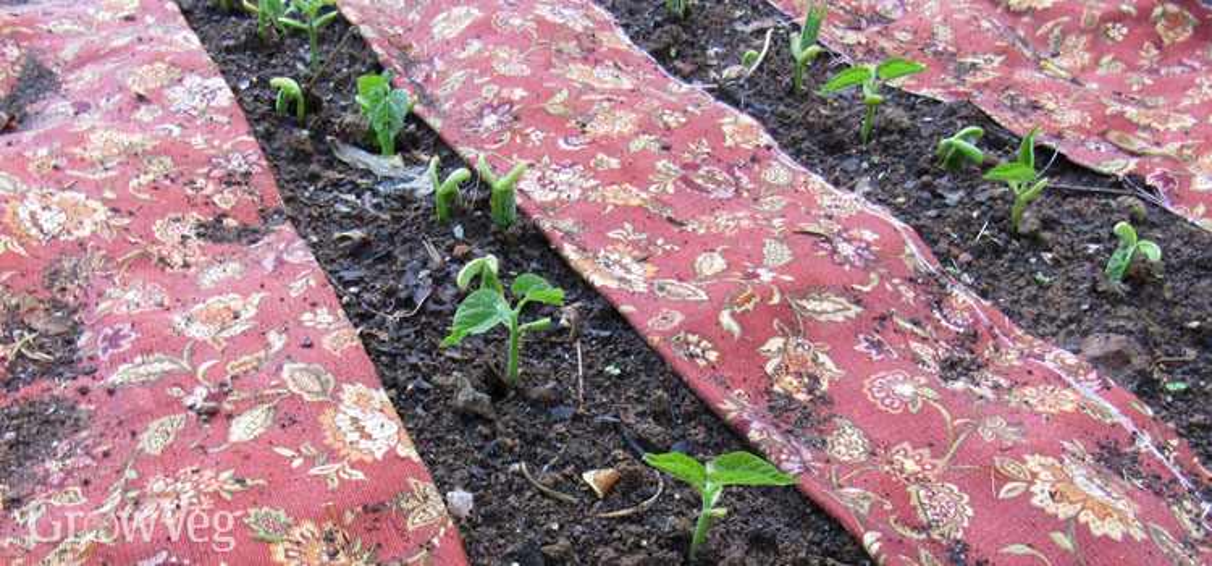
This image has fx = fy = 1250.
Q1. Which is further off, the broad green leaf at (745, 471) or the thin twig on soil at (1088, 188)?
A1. the thin twig on soil

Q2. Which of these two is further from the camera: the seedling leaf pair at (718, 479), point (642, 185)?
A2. point (642, 185)

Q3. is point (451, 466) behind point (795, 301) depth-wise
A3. no

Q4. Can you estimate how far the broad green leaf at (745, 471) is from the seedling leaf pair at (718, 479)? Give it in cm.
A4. about 1.6 centimeters

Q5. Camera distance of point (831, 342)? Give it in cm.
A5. about 88.7 centimeters

